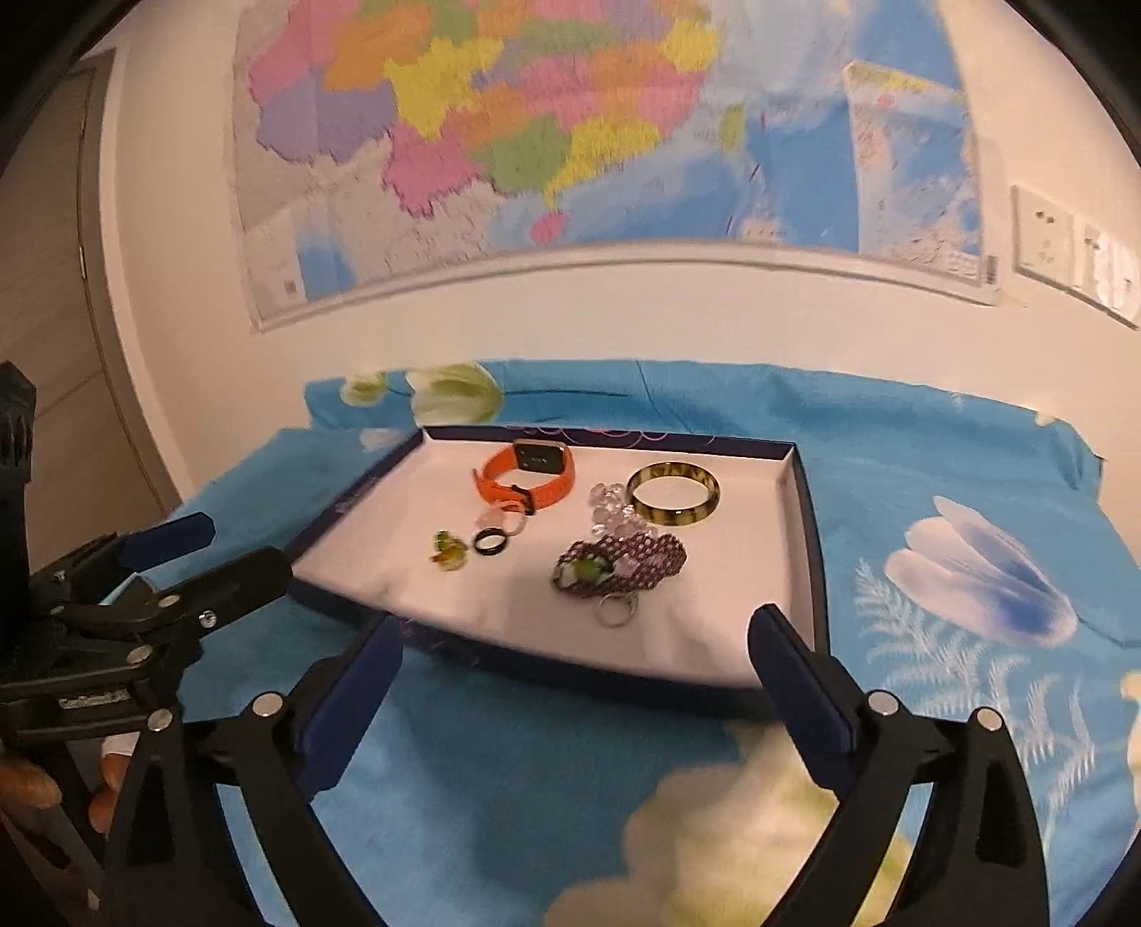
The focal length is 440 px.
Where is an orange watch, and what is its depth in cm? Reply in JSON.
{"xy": [525, 455], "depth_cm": 32.1}
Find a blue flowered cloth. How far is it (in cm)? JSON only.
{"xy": [913, 506], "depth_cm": 23.4}
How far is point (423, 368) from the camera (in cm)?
46.5
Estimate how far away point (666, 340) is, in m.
0.37
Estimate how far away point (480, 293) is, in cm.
40.2
